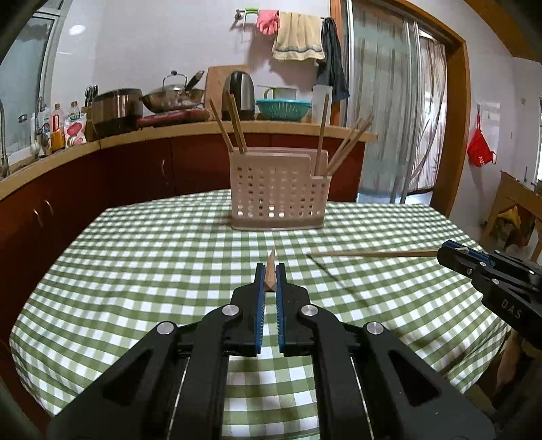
(1) What is the depth value of the point at (155, 337), in inches? No need to be exact.
Solution: 2
(2) How far away from the viewer does the point at (375, 108) sit, in inches? No need to be exact.
Solution: 54
(3) For the point at (211, 132) and the point at (251, 156), whose distance to the camera is larger?
Solution: point at (211, 132)
(4) Need depth of the point at (289, 311) from the camera. Use inches. No need to be exact.
Solution: 3
(5) How far are the point at (376, 84) and the point at (251, 156) from each other, in inches? No need to be exact.
Solution: 64
